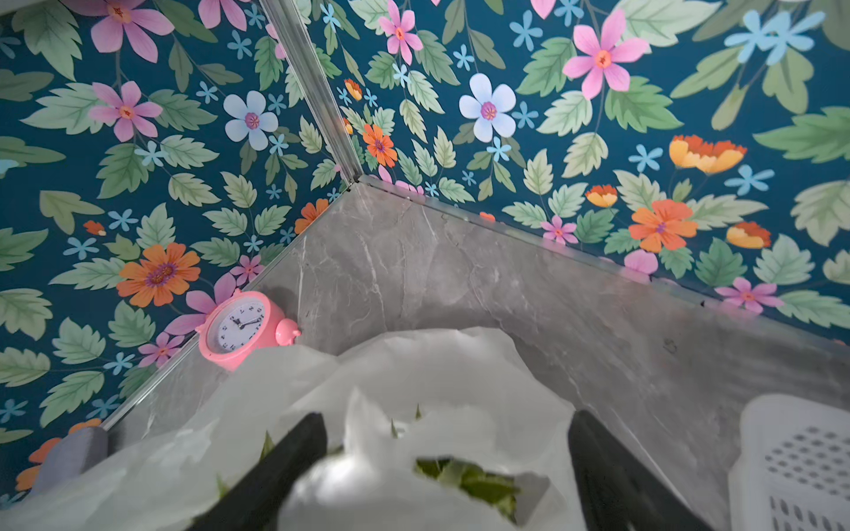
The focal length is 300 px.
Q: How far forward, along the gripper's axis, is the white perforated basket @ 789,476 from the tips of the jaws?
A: Still 9.5cm.
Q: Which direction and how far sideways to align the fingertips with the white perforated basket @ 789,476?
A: Looks like 31.1cm right.
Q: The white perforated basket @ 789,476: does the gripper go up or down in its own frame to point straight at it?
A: Go down.
